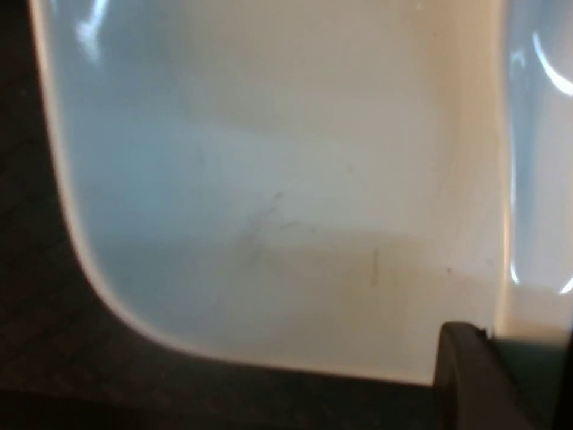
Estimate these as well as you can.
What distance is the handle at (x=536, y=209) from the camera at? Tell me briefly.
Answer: Somewhere near 12.4 cm.
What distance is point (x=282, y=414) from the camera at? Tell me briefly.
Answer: Somewhere near 16.7 cm.
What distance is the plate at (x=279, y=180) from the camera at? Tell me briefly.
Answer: Somewhere near 12.5 cm.
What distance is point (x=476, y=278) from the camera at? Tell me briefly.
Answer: Somewhere near 13.4 cm.
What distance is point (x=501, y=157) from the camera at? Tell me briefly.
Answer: Somewhere near 12.1 cm.
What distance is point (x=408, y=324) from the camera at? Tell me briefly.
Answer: Somewhere near 14.1 cm.
